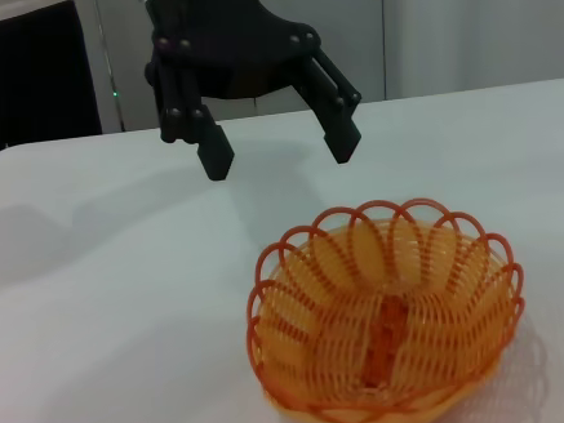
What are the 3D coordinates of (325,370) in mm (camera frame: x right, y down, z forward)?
(23, 85, 416)

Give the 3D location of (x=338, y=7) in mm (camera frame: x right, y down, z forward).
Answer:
(114, -409, 1569)

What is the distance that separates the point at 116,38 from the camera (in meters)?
1.552

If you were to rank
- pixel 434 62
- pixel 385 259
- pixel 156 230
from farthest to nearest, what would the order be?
1. pixel 434 62
2. pixel 156 230
3. pixel 385 259

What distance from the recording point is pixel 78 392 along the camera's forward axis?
44.6cm

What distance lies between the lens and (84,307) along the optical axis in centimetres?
51.9

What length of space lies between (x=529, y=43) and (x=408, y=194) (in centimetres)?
50.2

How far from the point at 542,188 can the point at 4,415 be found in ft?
1.374

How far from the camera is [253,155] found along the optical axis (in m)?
0.715

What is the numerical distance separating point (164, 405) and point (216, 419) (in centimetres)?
3.2

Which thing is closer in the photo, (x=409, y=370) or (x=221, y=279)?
(x=409, y=370)

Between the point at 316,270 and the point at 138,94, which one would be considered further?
the point at 138,94

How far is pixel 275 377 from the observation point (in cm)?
39.1

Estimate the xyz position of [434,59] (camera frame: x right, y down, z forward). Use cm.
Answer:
(26.9, -26.8, 137.1)

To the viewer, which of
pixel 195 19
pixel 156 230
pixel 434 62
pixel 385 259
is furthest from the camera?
pixel 434 62

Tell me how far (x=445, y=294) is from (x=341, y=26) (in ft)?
3.942

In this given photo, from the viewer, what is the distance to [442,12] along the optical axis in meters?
1.302

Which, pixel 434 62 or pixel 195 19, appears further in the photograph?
pixel 434 62

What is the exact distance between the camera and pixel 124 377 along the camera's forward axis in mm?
454

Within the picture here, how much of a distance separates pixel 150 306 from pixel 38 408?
0.332 feet

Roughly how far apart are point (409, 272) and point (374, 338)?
6.0cm

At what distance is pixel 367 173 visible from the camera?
0.664 metres

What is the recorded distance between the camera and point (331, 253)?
46.8 cm
